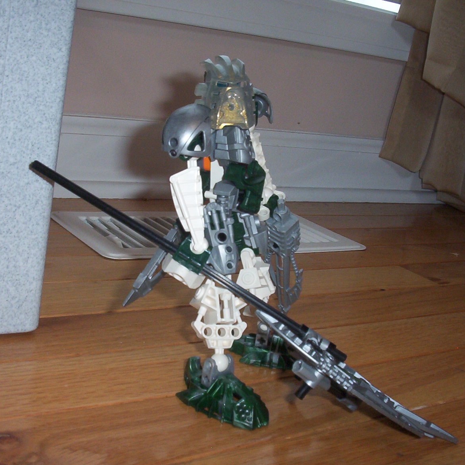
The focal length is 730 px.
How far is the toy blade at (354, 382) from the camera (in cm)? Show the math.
Edges: (257, 310), (423, 436)
Physical size: about 11.1 cm
Size in the image = sqrt((423 - 257)^2 + (436 - 310)^2) = 208 px
Distance from the camera = focal length * physical size / size in the image = 730 * 11.1 / 208 = 39.0 cm
